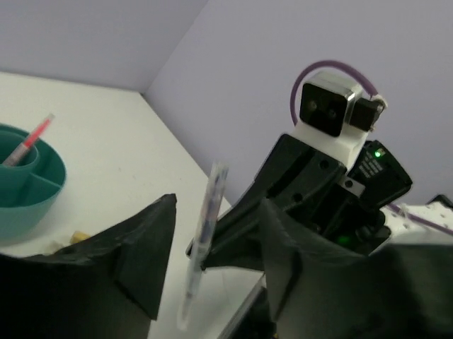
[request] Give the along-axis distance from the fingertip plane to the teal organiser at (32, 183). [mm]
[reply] 139
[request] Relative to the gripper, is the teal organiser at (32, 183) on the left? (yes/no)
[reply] Yes.
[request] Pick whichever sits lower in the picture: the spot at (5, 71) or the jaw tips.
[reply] The jaw tips.
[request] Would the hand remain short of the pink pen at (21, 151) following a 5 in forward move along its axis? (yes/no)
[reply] Yes.
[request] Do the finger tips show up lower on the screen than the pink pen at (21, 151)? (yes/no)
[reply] Yes.
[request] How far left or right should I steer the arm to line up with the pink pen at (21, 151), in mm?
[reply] 263 to the left
